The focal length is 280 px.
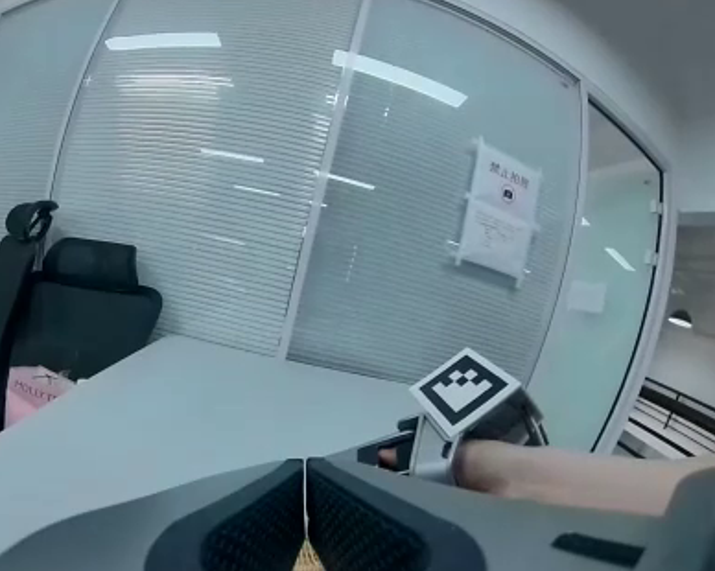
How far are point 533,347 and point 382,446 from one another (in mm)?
1226

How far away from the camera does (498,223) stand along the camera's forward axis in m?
1.059

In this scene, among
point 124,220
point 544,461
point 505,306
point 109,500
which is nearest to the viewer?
point 544,461

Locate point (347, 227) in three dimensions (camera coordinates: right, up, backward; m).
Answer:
(-0.032, 0.198, -0.953)

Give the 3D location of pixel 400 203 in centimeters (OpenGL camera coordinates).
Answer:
(15.5, 28.9, -98.9)

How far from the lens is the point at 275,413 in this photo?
555 mm

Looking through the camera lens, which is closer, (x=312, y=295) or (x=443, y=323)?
(x=312, y=295)

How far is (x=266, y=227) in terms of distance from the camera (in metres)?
0.890

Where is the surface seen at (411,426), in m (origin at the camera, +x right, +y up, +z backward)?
(0.046, -0.109, -0.202)

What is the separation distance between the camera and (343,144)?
939mm

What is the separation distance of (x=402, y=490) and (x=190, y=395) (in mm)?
606

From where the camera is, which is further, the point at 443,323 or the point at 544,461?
the point at 443,323

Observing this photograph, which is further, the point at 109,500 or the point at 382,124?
the point at 382,124

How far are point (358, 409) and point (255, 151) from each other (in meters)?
0.878

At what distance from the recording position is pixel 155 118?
78.4 centimetres

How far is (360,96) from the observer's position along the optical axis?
945mm

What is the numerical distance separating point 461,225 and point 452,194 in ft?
0.390

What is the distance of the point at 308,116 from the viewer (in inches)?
35.59

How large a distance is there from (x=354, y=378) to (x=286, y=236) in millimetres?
532

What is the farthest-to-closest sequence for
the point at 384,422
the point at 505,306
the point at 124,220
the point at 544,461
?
the point at 505,306 > the point at 124,220 > the point at 384,422 > the point at 544,461

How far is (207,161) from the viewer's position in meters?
0.836

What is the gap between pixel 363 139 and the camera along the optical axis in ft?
3.127

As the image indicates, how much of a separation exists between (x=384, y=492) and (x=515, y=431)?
0.186 meters
